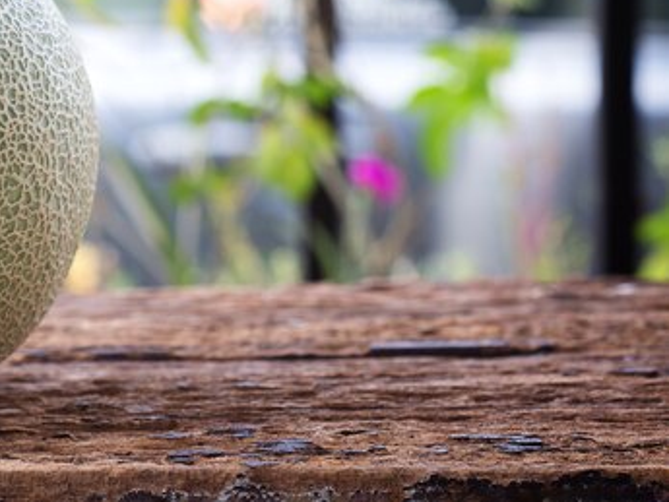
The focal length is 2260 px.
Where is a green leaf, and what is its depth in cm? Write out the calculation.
Pixel: (458, 94)
Opposite edges: (423, 161), (493, 33)
Apparent span = sqrt((493 - 423)^2 + (161 - 33)^2) = 146 px
Actual span ≈ 6.9 cm
Depth = focal length * actual span / apparent span = 2260 * 6.9 / 146 = 106.8 cm
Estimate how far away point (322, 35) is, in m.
1.155
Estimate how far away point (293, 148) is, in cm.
110.8
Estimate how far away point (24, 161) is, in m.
0.650
